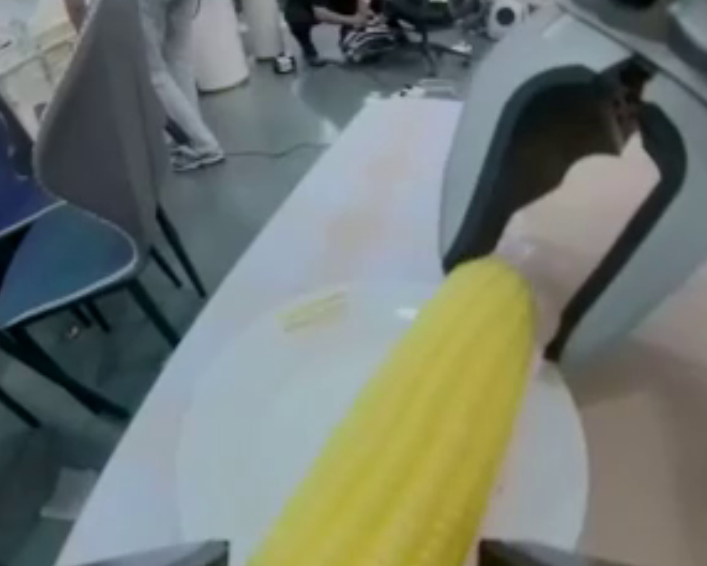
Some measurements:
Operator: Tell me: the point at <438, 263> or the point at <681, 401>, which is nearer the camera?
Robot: The point at <681, 401>
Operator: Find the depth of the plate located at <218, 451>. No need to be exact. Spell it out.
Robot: One hundred thirty millimetres
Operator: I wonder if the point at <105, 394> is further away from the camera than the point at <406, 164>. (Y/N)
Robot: Y
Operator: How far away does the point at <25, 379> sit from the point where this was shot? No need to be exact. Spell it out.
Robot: Nine hundred sixty-five millimetres
